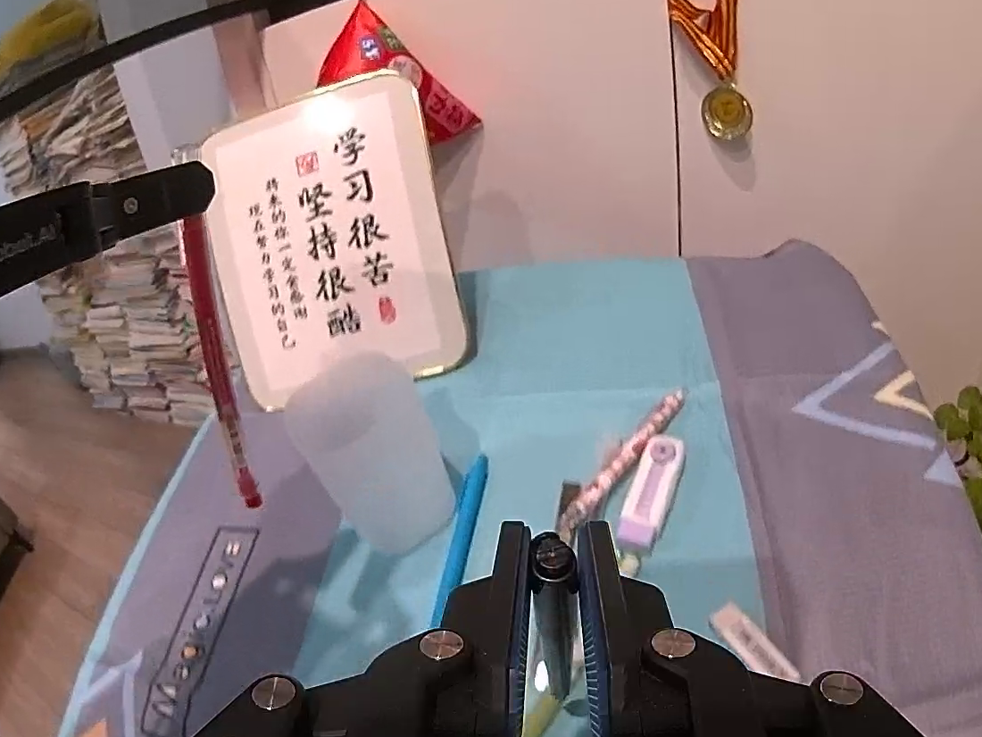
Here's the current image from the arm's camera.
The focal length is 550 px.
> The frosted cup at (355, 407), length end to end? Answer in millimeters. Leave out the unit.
113
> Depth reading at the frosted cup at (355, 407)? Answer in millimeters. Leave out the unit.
292
